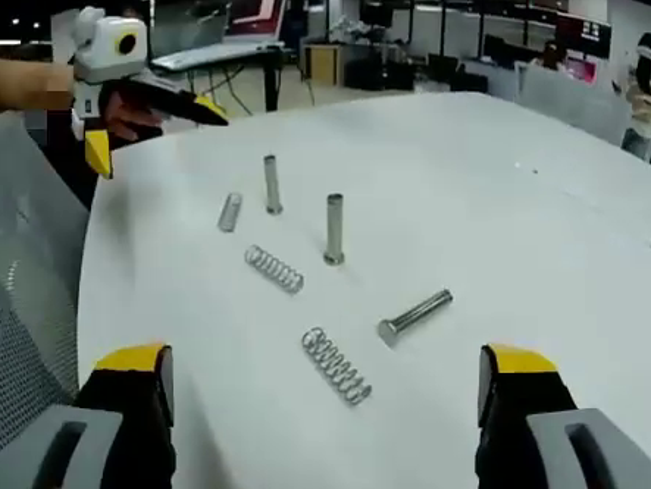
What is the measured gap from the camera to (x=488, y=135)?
0.554 metres

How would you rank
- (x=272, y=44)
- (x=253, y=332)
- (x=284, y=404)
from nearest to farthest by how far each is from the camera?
(x=284, y=404) → (x=253, y=332) → (x=272, y=44)

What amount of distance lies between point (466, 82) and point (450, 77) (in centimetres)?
31.0

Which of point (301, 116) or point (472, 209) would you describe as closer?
point (472, 209)

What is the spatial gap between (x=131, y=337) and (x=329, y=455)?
0.153 metres

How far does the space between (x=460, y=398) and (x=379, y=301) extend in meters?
0.090

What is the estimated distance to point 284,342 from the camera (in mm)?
189

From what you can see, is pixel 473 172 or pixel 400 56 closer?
pixel 473 172

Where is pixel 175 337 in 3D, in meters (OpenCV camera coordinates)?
(-0.100, 0.065, 0.187)

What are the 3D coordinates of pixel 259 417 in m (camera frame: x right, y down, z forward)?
(-0.035, 0.095, 0.148)

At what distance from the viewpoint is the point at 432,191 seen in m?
0.349

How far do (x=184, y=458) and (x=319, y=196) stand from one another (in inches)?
11.16

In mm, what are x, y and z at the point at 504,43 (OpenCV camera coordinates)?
(2630, -2800, 3217)

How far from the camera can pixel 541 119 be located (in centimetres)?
76.0

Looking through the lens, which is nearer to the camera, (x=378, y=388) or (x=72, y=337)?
(x=378, y=388)

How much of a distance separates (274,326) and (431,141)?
437 millimetres

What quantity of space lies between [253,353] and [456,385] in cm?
12.4

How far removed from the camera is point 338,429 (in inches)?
5.63

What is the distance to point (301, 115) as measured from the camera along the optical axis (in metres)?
0.639

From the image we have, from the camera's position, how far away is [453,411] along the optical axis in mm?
146

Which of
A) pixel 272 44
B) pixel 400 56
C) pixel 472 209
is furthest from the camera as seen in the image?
pixel 400 56

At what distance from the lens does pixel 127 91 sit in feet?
0.801

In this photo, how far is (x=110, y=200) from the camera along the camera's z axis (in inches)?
13.45
